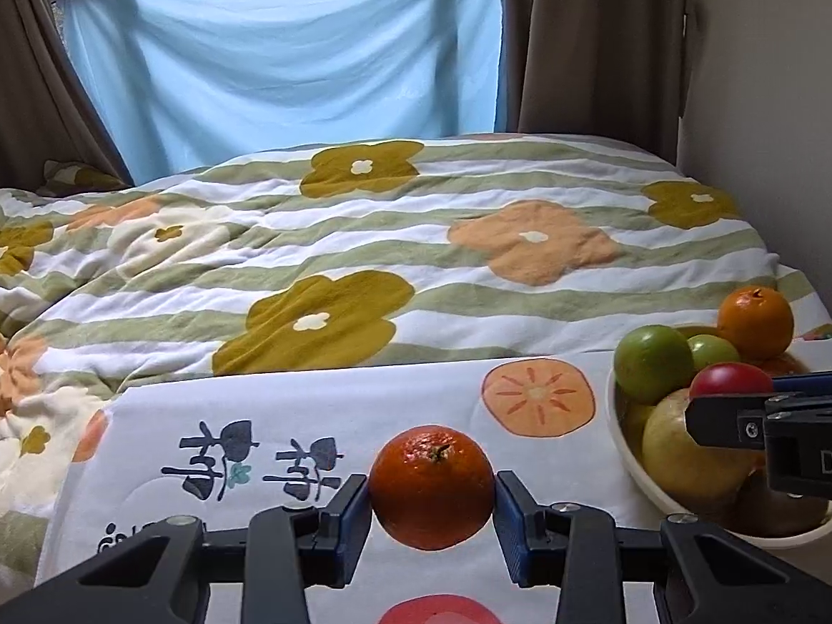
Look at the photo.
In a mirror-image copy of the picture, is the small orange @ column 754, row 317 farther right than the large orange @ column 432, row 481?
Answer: no
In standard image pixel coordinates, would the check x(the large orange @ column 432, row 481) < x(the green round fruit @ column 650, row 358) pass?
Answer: yes
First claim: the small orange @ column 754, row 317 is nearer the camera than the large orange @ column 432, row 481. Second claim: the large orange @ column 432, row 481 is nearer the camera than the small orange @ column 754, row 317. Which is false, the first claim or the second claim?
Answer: the first claim
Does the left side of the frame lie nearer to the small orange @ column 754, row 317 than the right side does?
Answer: no
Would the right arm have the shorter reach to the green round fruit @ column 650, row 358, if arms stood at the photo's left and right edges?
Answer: yes
